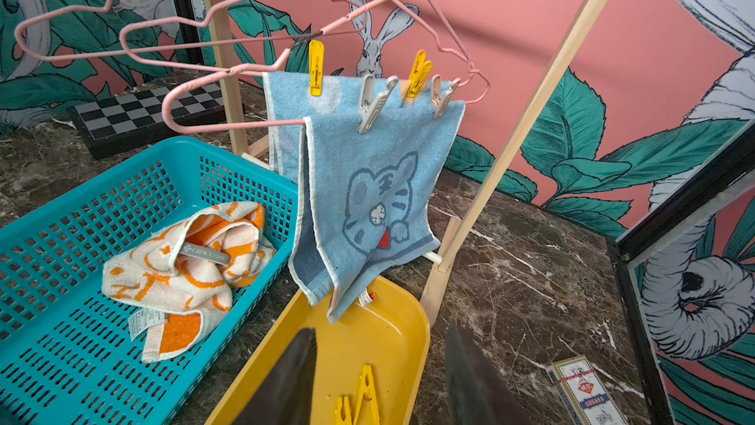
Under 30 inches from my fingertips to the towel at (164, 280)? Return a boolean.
true
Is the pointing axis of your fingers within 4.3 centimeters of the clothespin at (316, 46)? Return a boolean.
false
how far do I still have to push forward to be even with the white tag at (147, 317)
168 millimeters
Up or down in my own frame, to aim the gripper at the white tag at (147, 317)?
down
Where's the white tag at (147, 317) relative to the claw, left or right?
left
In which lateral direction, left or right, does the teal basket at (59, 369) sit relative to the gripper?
left
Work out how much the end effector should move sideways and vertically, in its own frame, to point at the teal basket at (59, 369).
336 millimeters left; 214 millimeters down
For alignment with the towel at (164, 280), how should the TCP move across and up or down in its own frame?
267 millimeters left; 177 millimeters down
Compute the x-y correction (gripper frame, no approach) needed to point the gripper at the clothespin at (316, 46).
55 millimeters left; 72 millimeters up
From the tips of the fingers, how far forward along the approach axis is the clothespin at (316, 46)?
207 millimeters
